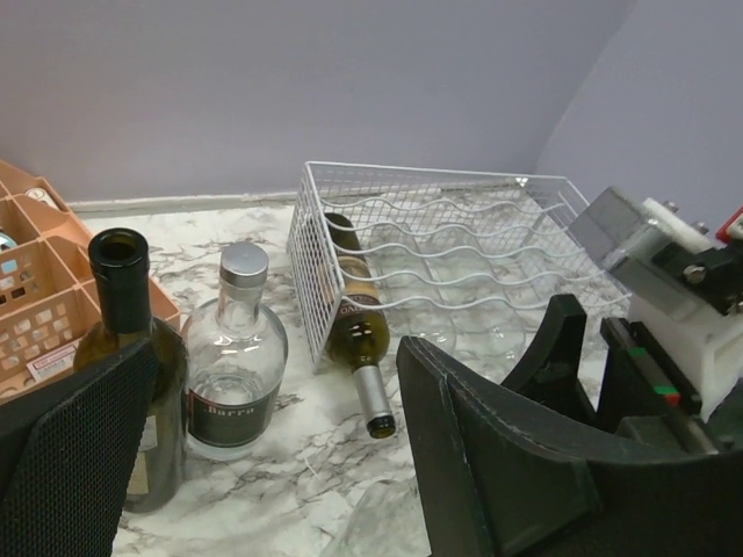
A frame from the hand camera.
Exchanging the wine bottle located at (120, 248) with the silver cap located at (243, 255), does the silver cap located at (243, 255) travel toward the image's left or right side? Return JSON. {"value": "left"}
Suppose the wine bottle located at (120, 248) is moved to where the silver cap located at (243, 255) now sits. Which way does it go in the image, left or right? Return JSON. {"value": "right"}
